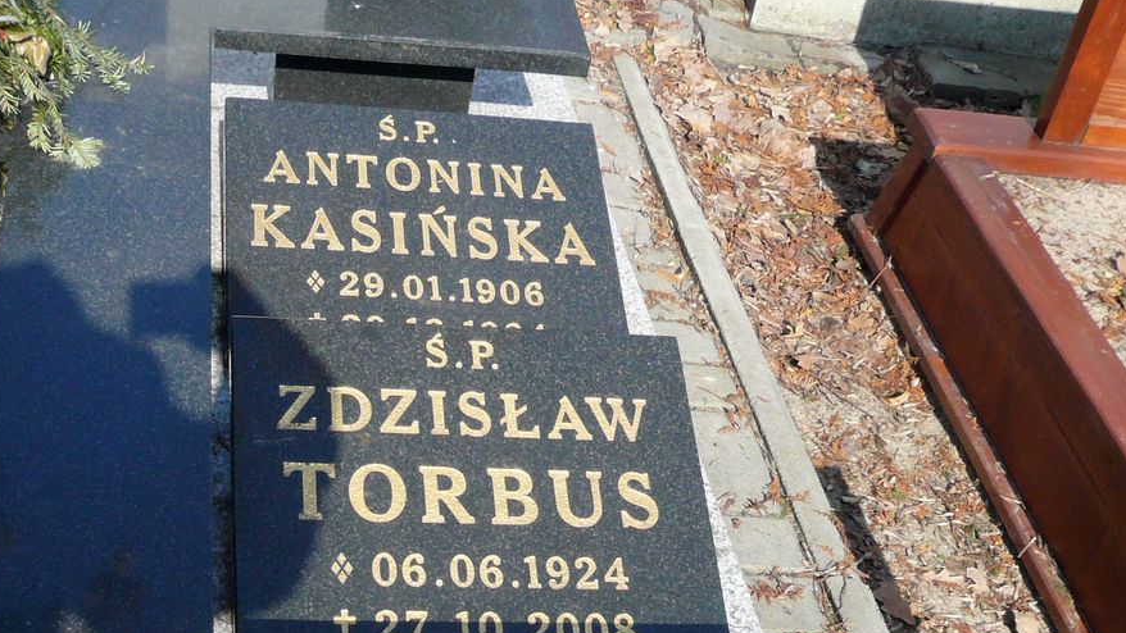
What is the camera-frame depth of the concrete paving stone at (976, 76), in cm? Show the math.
Edge pixels: (917, 69), (1038, 84)
Physical span across the line of sight ≈ 22.9 cm
Span in pixels = √((1038 − 917)² + (84 − 69)²) = 122 px
Focal length ≈ 1560 px
Distance = focal length × physical span / span in pixels = 1560 × 22.9 / 122 = 292.8 cm
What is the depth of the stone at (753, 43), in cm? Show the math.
Edge pixels: (701, 34), (798, 61)
Physical span across the line of sight ≈ 18.9 cm
Span in pixels = √((798 − 701)² + (61 − 34)²) = 101 px
Distance = focal length × physical span / span in pixels = 1560 × 18.9 / 101 = 291.9 cm
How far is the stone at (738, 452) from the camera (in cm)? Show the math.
Edge pixels: (716, 412), (752, 503)
Physical span across the line of sight ≈ 12.7 cm
Span in pixels = √((752 − 716)² + (503 − 412)²) = 98 px
Distance = focal length × physical span / span in pixels = 1560 × 12.7 / 98 = 202.2 cm
